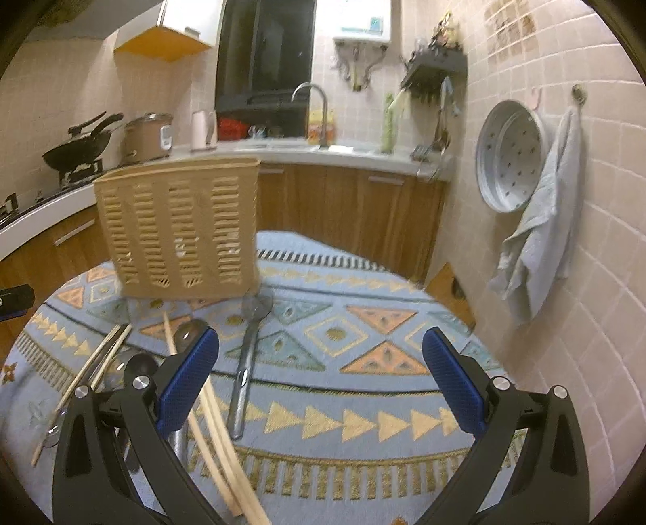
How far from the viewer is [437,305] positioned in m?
0.29

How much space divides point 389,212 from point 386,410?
0.95 meters

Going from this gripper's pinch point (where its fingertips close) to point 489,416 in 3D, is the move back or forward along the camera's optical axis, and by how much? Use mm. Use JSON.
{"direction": "back", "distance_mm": 79}

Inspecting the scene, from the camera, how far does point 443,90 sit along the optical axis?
2.180 ft

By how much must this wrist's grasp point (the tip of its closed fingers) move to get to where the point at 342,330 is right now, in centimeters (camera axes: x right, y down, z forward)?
(2.0, 3.1, 11.3)

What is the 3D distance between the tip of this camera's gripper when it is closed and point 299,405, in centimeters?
8.2

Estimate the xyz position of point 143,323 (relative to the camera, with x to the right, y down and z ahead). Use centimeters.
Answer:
(-18.9, 6.4, 21.0)

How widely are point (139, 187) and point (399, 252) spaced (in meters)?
1.07

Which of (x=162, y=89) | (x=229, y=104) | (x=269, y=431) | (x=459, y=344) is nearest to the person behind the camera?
(x=269, y=431)

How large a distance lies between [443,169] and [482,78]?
408 millimetres

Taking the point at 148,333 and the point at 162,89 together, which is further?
the point at 162,89

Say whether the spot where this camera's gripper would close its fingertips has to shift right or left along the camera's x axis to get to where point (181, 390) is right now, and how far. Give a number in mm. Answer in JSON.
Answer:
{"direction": "left", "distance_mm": 49}

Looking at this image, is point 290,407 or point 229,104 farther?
point 229,104

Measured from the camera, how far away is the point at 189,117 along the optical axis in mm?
1202

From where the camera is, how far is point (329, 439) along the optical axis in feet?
0.47

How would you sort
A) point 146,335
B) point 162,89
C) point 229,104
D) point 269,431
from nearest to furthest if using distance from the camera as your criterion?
point 269,431
point 146,335
point 162,89
point 229,104

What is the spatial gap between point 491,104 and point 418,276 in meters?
0.85

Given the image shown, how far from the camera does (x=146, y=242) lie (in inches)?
8.32

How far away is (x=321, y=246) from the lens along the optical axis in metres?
0.40

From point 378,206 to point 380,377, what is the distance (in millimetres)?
909

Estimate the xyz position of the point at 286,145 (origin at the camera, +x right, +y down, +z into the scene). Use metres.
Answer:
(-0.212, -0.697, 1.353)

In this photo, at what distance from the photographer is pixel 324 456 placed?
0.13 metres

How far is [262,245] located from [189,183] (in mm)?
201

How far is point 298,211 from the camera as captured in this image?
3.537 ft

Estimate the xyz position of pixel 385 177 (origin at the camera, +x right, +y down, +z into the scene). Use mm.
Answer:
(259, -349, 949)

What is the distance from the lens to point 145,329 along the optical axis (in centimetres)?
20.3
